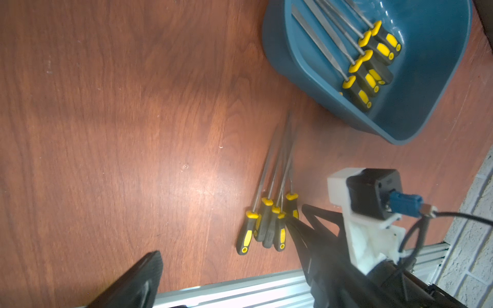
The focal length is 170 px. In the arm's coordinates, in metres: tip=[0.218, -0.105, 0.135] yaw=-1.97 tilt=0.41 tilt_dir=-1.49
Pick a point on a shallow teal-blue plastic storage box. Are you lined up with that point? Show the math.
Shallow teal-blue plastic storage box: pixel (430, 25)
Where the gripper would land: (205, 172)
Error right in the picture ≈ 0.284 m
Error up in the picture ≈ 0.163 m
Picture right, in the arm's axes = (cos(yaw), sin(yaw)) = (cos(-1.97), sin(-1.97)) = (-0.389, -0.921)
Picture up, in the arm's axes = (-sin(yaw), cos(yaw)) = (0.921, -0.389)
Move = error right · picture right + error up · picture up = 0.284 · (-0.389, -0.921) + 0.163 · (0.921, -0.389) = (0.040, -0.325) m
Target = tip + move = (0.218, -0.105) + (0.040, -0.325) = (0.258, -0.430) m
Distance to move = √(0.040² + (-0.325)²) = 0.327 m
Lined up (within 0.02 m)? 0.327 ≥ 0.02, so no
